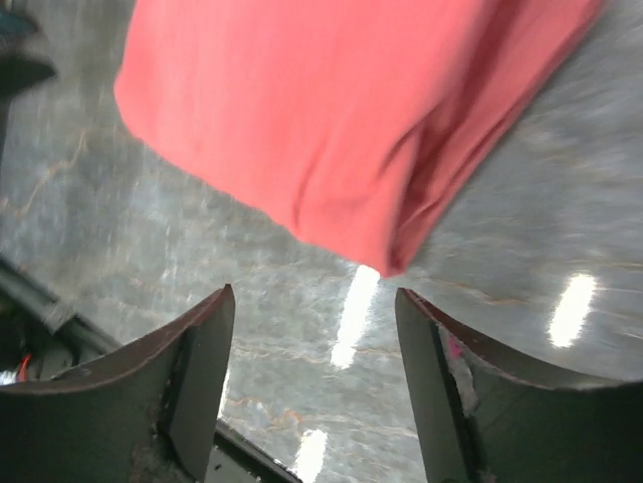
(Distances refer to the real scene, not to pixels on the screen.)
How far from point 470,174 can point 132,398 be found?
19.1 centimetres

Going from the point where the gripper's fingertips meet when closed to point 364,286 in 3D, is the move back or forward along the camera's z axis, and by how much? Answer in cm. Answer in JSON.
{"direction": "forward", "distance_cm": 9.2}

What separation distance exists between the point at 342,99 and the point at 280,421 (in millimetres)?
216

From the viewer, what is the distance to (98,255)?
1.194 feet

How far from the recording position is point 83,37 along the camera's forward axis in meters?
0.361

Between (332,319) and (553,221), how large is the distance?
0.448 ft

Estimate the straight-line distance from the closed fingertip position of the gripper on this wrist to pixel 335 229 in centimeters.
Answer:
7.5

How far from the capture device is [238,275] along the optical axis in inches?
11.28

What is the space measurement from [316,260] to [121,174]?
0.680 ft

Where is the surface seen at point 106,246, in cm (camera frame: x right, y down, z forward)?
(-19.5, 0.3, 35.8)

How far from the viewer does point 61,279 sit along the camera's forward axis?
0.395 metres

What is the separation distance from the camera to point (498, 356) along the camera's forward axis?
0.272ft

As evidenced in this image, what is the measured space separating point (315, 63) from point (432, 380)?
0.567 feet

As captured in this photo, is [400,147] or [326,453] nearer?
[400,147]

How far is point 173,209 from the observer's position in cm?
31.5

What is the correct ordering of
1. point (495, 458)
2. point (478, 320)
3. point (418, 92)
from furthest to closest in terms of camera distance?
point (478, 320), point (418, 92), point (495, 458)

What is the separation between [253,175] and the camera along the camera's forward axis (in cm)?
22.5

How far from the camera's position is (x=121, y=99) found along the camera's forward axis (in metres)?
0.280

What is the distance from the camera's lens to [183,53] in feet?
0.805

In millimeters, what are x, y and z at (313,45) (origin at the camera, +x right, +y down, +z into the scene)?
(-3, -105, 208)

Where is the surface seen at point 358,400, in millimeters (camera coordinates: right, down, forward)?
(24, 99, 246)

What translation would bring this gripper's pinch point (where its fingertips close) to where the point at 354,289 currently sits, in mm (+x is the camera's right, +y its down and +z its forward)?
(23, 8, 95)

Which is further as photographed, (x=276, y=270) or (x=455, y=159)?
(x=276, y=270)

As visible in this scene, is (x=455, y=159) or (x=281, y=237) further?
(x=281, y=237)

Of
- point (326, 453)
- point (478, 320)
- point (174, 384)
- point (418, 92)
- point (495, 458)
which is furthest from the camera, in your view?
point (326, 453)

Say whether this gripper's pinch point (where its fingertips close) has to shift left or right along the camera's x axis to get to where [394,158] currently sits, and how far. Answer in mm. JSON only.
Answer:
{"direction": "right", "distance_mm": 40}

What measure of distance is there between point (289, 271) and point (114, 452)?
20.4cm
